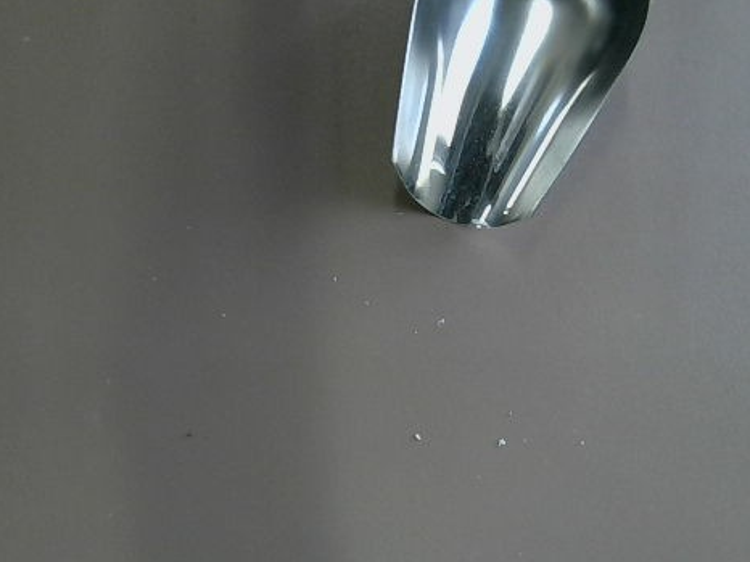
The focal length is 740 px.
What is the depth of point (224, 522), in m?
0.348
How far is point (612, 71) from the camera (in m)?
0.326
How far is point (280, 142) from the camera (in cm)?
34.9
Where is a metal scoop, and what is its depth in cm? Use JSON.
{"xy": [522, 68], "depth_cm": 32.8}
